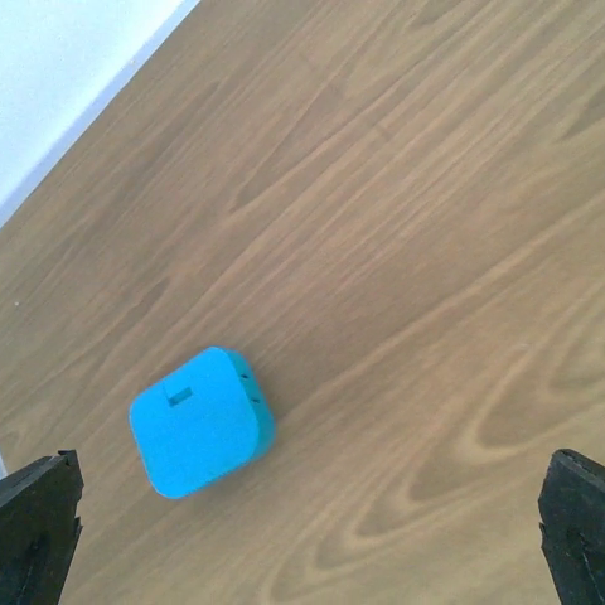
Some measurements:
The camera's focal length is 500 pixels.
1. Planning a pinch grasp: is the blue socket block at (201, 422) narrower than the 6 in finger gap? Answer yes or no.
Yes.
